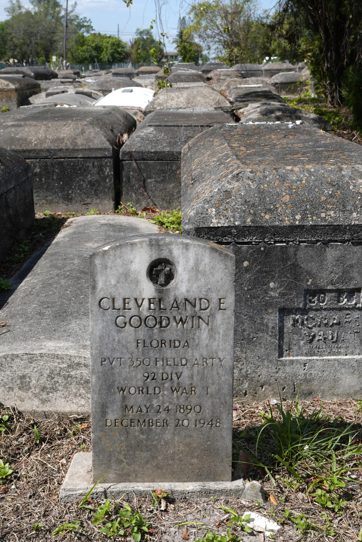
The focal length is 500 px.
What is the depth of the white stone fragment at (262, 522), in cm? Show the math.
Edges: (244, 513), (279, 530)
Physical span ≈ 17.2 cm
Span in pixels = √((279 − 244)² + (530 − 513)²) = 39 px
Depth = focal length × physical span / span in pixels = 500 × 17.2 / 39 = 220.5 cm
